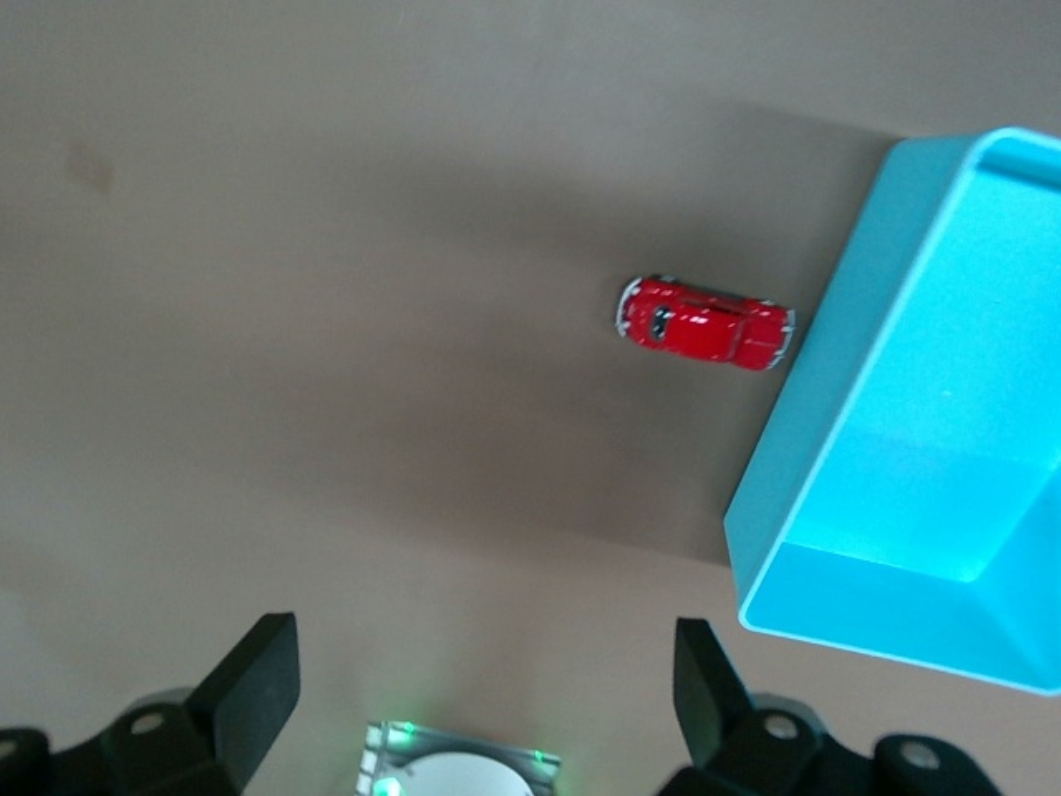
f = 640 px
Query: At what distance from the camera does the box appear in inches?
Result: 19.1 inches.
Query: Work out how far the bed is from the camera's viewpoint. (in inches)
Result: Not found.
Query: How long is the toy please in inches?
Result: 4.4 inches.
